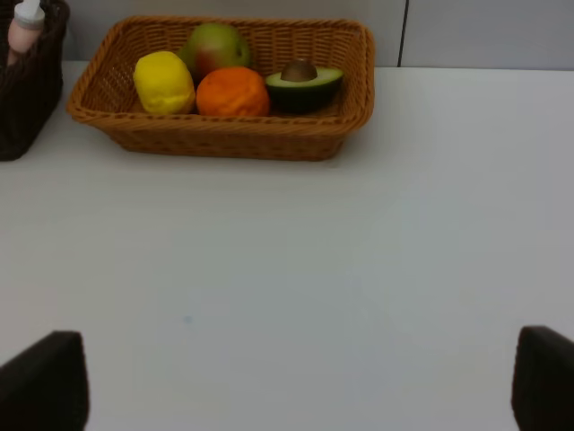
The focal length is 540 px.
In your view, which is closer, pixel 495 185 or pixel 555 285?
pixel 555 285

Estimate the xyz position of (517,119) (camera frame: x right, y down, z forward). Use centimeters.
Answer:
(25.2, -10.9, 59.6)

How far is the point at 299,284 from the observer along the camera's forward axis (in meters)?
0.459

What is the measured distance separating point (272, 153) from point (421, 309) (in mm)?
219

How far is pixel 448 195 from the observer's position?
1.716 feet

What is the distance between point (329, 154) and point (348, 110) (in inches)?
1.99

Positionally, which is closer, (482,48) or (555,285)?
(555,285)

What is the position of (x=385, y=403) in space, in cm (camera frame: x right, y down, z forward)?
(7.0, 13.0, 38.6)

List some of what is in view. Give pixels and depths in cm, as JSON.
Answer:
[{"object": "tan basket", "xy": [225, 138], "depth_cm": 53.0}, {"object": "pink bottle", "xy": [24, 27], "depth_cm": 55.4}]

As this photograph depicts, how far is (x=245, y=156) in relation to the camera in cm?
56.1

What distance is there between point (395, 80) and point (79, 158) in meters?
0.376

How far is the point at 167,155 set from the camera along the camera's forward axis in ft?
1.895

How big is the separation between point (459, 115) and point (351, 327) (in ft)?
0.993

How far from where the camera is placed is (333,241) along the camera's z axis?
49.0 cm

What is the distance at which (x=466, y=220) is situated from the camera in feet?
1.640

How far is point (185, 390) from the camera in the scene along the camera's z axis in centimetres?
39.9

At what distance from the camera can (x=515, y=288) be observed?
0.447 meters

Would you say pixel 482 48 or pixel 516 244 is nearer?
pixel 516 244
